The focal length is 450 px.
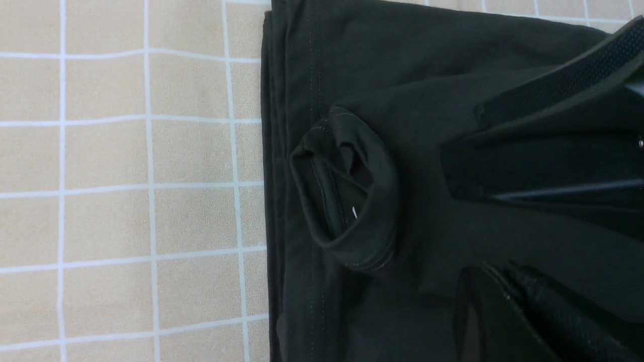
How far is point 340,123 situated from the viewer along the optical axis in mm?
268

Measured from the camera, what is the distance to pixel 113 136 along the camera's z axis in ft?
0.860

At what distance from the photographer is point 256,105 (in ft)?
0.936

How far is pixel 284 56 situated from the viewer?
285 mm

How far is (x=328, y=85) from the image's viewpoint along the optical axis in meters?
0.286

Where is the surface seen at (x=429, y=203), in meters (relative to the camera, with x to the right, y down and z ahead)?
(0.064, 0.010, 0.277)

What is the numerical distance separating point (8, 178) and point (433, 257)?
242mm

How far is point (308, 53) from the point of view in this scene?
11.28 inches

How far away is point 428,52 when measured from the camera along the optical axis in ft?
0.984

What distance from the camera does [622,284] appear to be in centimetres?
26.9

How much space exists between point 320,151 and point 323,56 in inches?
2.57

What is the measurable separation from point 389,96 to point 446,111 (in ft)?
0.120

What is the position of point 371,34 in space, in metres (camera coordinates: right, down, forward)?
(0.031, -0.100, 0.298)

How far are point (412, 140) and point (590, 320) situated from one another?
198 millimetres

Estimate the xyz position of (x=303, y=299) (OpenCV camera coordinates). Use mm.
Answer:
(-12, 66, 263)

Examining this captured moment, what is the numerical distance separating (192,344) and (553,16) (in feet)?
1.111

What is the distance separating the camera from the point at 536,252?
0.270 m

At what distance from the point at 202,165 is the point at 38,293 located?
10.9 cm

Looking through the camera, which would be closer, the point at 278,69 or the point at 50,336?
the point at 50,336
